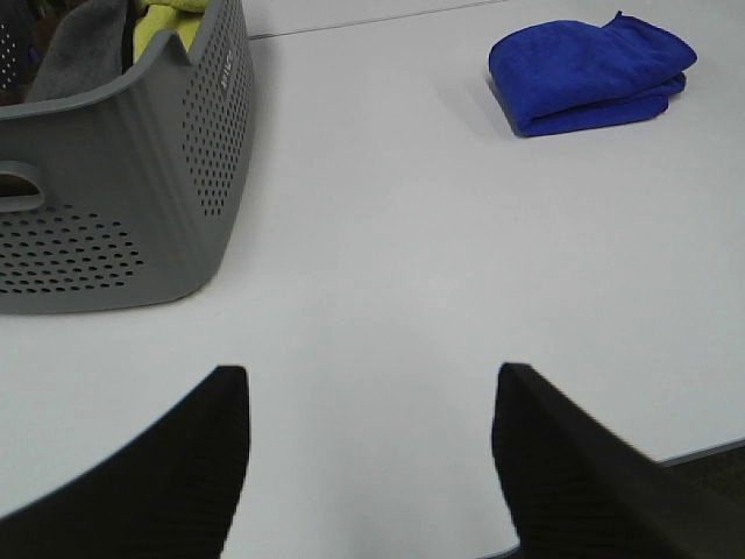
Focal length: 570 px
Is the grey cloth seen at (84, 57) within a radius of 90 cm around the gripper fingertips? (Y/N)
Y

